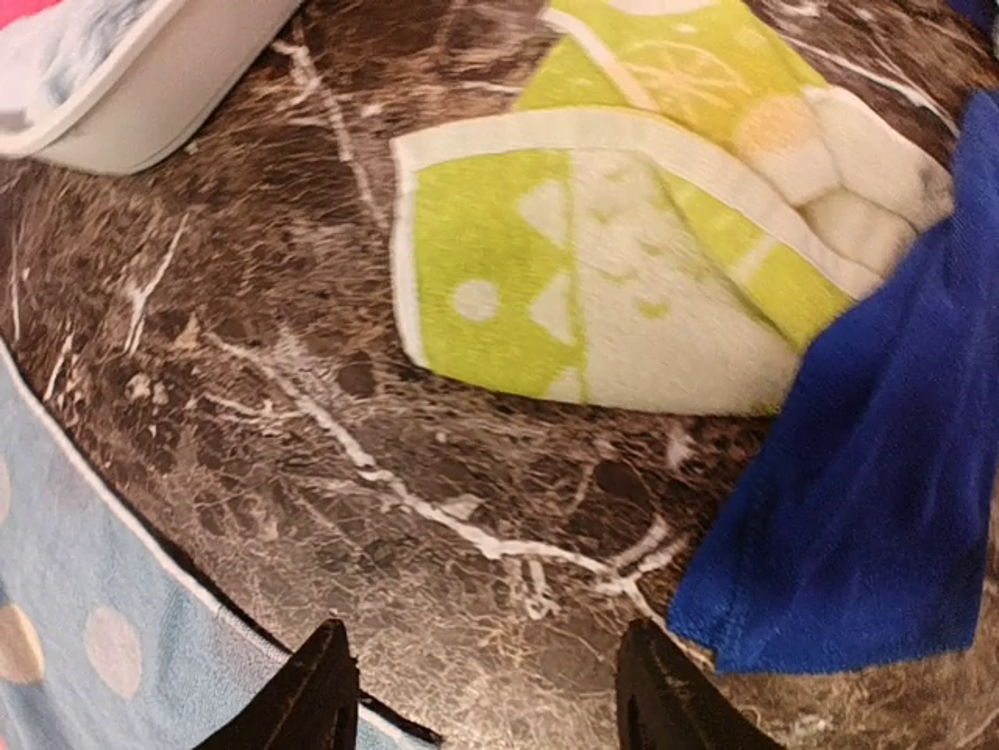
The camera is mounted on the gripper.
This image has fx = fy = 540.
Operator: How much farther forward along the gripper's pointing direction is the towel at (x=632, y=241) than the fingertips? [cm] Use a full sentence.
Robot: Counting only the direction the gripper points, the towel at (x=632, y=241) is ahead of the jaw tips by 10.7 centimeters.
Operator: Give the two-axis move, ignoring depth, that centers the gripper on the white tub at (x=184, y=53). [cm] Use a full sentence.
Robot: Centering the claw on the white tub means moving it 12.7 centimeters left and 13.5 centimeters up.
Operator: Tell me whether the jaws would still fall short of the white tub once pushed 7 centimeters along their axis. Reply YES or NO.
Robot: YES.
Operator: How far must the end effector travel sideways and vertically to aim directly at the towel at (x=632, y=241)? [cm] Use a full sentence.
Robot: In the wrist camera view, aligning the jaws with the towel at (x=632, y=241) takes a move of 4.7 centimeters right and 5.5 centimeters up.
